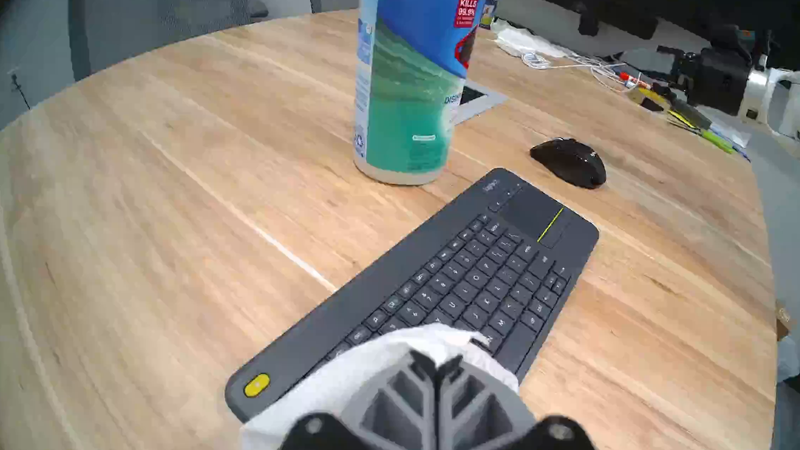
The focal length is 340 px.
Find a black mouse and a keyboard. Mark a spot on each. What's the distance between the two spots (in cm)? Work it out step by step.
Black mouse: at (567, 159), depth ~ 43.5 cm
Keyboard: at (495, 263), depth ~ 29.4 cm
Offset in the image plane ~ 18.1 cm
Depth offset = 43.5 - 29.4 = 14.1 cm
Distance = sqrt(offset in the image plane**2 + depth offset**2) = sqrt(18.1**2 + 14.1**2) = 22.9 cm
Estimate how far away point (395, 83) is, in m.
0.287
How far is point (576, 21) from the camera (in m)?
1.075
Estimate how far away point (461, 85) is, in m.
0.313
